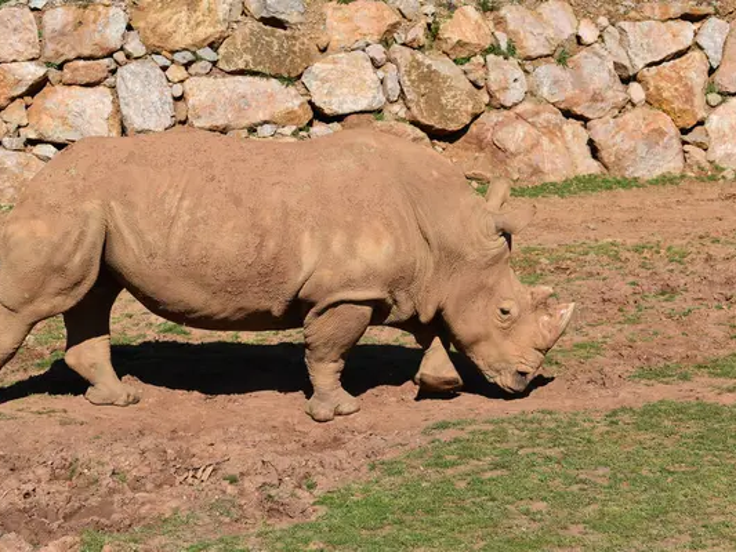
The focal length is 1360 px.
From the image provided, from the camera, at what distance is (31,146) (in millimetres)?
17445

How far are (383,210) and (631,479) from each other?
8.54 feet

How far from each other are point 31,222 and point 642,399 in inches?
184

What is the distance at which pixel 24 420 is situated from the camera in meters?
9.63

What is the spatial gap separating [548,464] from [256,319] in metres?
2.46

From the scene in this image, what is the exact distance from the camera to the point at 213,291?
9.62 metres

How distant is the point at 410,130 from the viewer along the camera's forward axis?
18.1 meters

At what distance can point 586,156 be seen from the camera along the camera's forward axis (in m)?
18.7

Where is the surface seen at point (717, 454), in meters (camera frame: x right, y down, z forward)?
(2.30, 1.18, 8.93)

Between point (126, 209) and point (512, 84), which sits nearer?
point (126, 209)

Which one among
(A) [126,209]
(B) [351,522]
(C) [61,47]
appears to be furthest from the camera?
(C) [61,47]

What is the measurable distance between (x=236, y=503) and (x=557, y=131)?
442 inches

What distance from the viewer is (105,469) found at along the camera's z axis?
29.0 ft

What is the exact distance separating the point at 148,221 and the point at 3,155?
8.41m

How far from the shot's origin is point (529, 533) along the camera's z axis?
7.71 meters

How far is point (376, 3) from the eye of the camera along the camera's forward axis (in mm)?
18485

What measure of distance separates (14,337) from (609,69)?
11455 millimetres

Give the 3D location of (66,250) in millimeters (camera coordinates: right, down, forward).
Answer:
(-2091, -177, 9402)

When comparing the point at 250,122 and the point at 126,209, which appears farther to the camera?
the point at 250,122

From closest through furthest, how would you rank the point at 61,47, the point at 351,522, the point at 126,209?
the point at 351,522 < the point at 126,209 < the point at 61,47

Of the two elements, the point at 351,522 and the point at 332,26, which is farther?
the point at 332,26

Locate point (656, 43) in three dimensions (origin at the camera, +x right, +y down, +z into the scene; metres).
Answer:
(4.08, -3.29, 19.16)

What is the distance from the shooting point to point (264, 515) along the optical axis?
8223 mm
